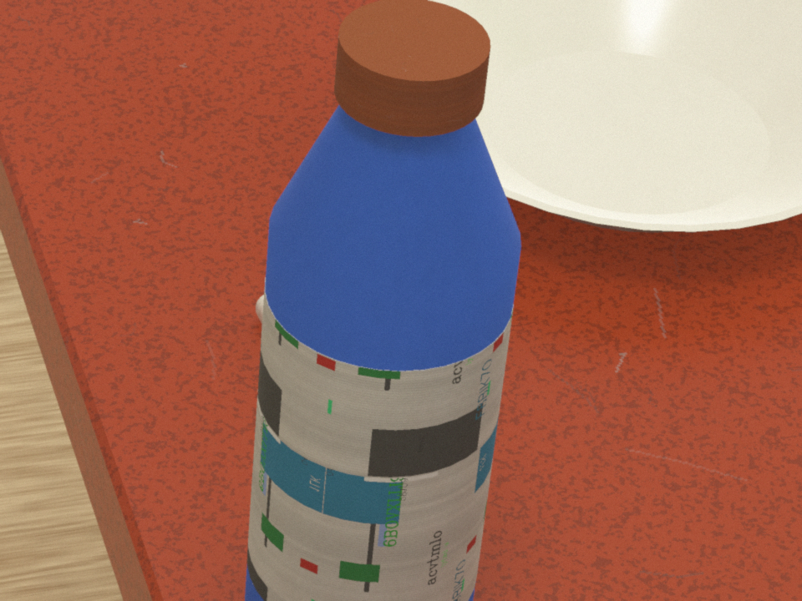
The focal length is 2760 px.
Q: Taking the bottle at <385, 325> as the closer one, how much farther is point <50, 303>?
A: approximately 0.168 m
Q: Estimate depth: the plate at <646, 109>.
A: approximately 0.804 m
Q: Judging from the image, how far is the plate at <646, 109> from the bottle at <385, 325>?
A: approximately 0.270 m
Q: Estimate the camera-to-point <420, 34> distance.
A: approximately 0.543 m
